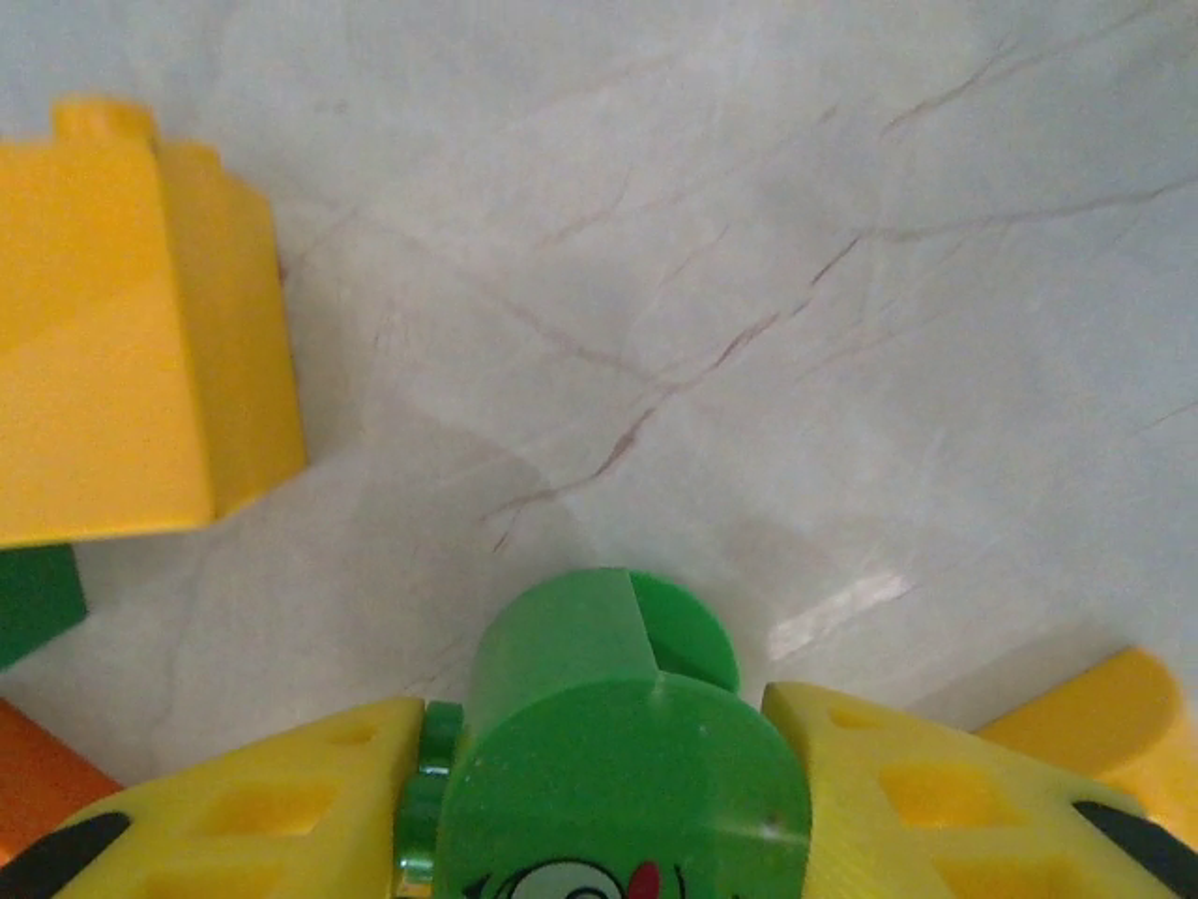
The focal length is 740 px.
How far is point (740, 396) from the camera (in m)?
0.108
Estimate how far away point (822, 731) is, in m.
0.076
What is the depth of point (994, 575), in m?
0.115
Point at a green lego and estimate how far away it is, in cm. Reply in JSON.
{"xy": [613, 772], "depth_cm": 6.7}
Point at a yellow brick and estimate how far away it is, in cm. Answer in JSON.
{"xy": [152, 412], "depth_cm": 7.2}
